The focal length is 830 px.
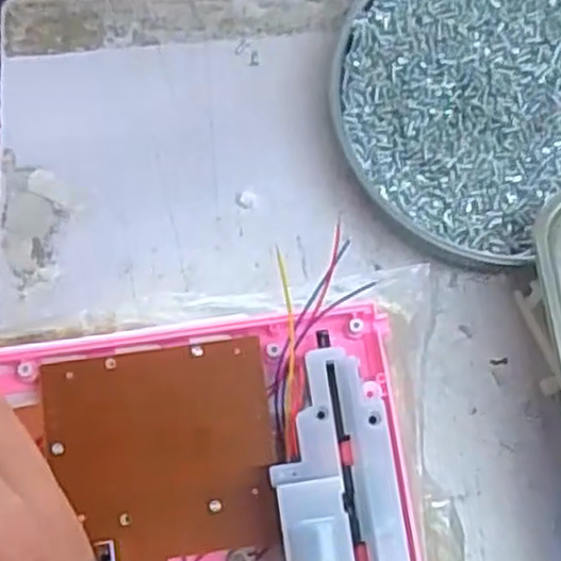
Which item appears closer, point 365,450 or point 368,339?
point 365,450

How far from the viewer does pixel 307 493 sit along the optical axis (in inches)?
9.23

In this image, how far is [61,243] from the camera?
0.332 meters

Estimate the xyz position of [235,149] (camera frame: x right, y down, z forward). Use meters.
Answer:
(-0.018, -0.052, 0.341)

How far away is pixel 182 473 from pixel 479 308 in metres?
0.132

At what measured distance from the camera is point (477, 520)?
296 millimetres

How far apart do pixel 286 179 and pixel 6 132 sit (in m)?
0.113

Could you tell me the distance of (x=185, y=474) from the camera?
0.266 metres

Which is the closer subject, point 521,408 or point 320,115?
point 521,408

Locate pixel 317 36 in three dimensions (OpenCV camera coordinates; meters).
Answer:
(0.016, -0.101, 0.356)

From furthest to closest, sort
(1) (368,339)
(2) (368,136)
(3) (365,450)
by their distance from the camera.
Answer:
(2) (368,136) → (1) (368,339) → (3) (365,450)

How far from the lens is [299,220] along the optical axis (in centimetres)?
33.1

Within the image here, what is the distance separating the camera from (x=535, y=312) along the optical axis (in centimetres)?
31.0

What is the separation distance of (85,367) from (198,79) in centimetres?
13.8

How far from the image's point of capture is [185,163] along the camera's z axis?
13.40 inches

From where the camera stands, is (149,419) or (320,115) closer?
(149,419)

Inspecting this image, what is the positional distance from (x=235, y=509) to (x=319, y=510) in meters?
0.040

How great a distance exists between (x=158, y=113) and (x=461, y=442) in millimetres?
179

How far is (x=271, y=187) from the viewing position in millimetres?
336

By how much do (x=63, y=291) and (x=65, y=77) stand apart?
3.62 inches

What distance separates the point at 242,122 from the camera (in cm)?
34.5

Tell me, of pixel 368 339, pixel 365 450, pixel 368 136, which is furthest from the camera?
pixel 368 136

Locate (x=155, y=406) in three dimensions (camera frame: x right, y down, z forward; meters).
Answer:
(-0.041, 0.041, 0.272)
